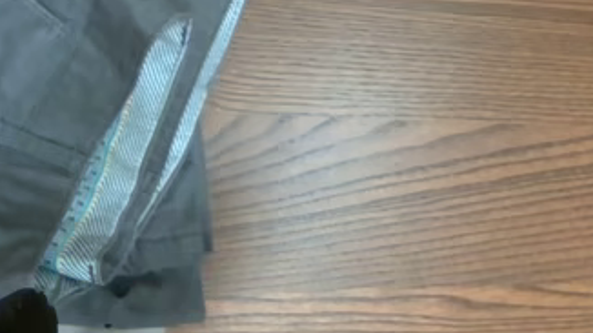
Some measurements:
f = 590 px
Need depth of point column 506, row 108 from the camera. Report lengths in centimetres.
43.6 centimetres
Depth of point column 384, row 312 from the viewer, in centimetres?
41.7 centimetres
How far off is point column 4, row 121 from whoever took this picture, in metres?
0.310 metres
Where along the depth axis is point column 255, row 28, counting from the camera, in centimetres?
40.8 centimetres
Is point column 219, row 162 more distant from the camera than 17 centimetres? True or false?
True
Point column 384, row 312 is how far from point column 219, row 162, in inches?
6.1 inches
